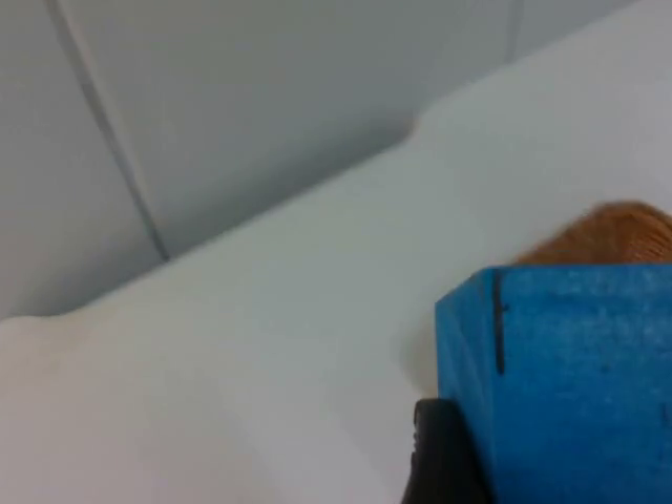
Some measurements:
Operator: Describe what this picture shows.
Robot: A blue boxy object with a dark stripe fills the lower right, partly hiding a brown rounded object on a table, with a panelled background behind.
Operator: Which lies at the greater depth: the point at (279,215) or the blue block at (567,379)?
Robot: the point at (279,215)
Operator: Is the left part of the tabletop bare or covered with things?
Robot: The left part of the tabletop is bare.
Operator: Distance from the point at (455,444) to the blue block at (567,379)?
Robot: about 19mm
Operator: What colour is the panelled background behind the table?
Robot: Grey.
